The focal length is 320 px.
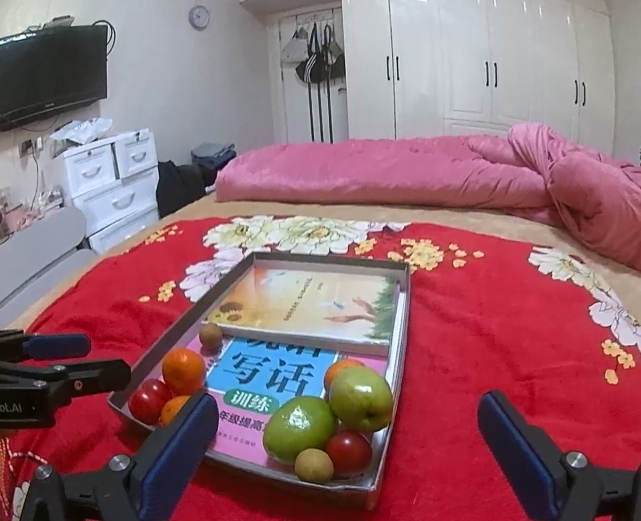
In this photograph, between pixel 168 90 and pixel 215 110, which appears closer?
pixel 168 90

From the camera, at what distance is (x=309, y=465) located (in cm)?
15.3

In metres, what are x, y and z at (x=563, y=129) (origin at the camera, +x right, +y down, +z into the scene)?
(1.950, -1.189, 1.883)

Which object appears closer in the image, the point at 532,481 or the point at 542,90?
the point at 532,481

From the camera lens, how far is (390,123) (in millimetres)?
2445

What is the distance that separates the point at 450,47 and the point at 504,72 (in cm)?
47.6

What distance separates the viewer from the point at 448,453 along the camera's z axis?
17.5 cm

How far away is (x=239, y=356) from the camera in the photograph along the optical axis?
29.2 centimetres

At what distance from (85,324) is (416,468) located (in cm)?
44.5

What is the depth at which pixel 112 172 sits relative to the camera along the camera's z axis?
1.255m

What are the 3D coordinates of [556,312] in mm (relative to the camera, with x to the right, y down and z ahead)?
(268, 51, 283)

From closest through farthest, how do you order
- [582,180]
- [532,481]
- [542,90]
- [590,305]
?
1. [532,481]
2. [590,305]
3. [582,180]
4. [542,90]

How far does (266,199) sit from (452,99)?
2.134 metres

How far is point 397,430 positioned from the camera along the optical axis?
20.2cm

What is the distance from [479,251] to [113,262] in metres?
0.648

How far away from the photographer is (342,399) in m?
0.180

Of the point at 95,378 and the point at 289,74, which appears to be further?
the point at 289,74

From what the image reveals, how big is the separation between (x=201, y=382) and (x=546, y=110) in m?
2.875

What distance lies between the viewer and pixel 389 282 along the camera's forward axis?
38.6 cm

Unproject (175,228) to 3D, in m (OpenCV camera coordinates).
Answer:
(-0.323, -0.078, 0.652)

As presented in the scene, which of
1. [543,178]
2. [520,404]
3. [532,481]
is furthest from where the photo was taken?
[543,178]

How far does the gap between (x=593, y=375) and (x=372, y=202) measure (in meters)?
0.618

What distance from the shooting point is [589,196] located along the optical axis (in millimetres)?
418
